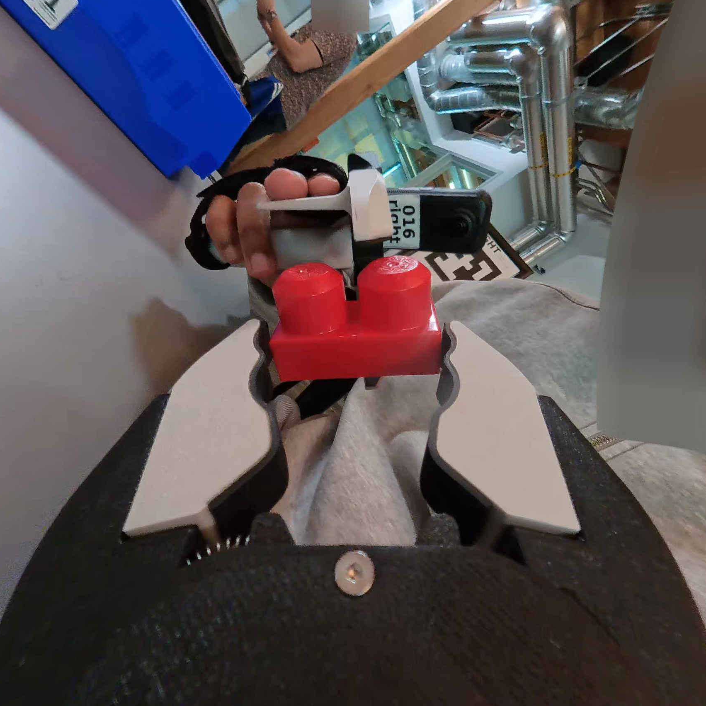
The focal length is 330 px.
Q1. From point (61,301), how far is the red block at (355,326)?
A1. 4.9 inches or so.

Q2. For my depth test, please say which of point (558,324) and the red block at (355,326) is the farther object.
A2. That's point (558,324).

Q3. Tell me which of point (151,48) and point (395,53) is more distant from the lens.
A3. Point (395,53) is deeper.

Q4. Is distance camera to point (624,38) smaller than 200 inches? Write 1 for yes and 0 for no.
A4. 1

